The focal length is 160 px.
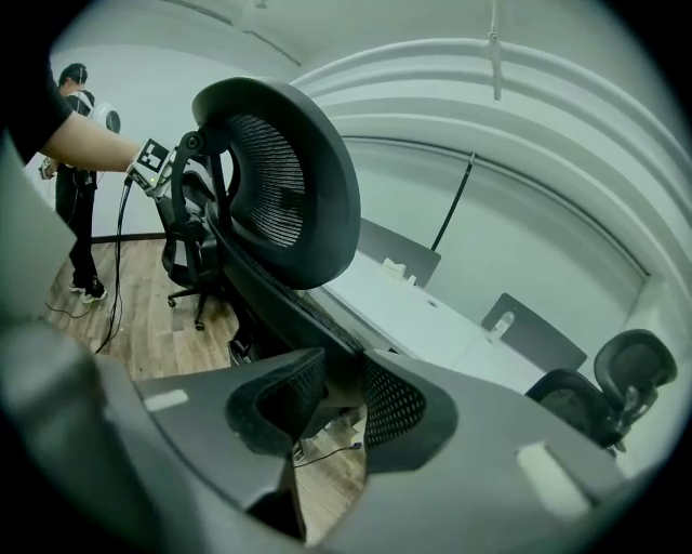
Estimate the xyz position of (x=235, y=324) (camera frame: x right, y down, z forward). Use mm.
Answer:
(-872, 422, 1124)

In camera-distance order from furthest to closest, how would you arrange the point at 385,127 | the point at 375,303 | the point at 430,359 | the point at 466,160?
1. the point at 385,127
2. the point at 466,160
3. the point at 375,303
4. the point at 430,359

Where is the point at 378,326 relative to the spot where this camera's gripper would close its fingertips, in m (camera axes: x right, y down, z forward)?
(0.123, 0.138, 0.436)

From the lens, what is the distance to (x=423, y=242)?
1.207 meters

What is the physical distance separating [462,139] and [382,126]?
0.663m

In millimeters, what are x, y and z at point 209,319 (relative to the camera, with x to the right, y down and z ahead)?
(-1072, 386, 1047)

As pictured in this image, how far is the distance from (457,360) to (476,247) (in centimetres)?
85.6

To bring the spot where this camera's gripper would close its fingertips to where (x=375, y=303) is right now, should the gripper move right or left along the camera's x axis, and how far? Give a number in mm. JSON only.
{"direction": "right", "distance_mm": 134}

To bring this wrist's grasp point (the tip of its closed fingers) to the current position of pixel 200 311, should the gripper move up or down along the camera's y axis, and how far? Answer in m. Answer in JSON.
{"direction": "down", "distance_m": 0.249}

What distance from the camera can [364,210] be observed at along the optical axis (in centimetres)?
149.5

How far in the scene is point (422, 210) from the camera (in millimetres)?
1175

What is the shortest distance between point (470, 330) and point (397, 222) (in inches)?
38.16

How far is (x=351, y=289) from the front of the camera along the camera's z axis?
709mm

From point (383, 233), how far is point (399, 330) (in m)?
0.723

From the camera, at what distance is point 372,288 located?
78.1 centimetres

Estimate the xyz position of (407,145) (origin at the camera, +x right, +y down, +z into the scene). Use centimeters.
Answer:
(52.1, -105.6, 113.5)

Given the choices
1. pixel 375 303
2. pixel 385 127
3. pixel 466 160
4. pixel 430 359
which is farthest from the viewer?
pixel 385 127

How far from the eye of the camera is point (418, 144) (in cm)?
107.3

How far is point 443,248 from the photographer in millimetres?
1113

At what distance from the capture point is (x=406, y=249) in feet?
3.303

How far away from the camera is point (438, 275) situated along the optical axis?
1159 mm

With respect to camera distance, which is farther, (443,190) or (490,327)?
(443,190)

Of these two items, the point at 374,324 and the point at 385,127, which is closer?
the point at 374,324

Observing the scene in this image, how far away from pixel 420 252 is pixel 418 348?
631mm

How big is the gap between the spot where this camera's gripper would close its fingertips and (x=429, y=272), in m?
0.977

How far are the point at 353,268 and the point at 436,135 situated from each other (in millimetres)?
1160
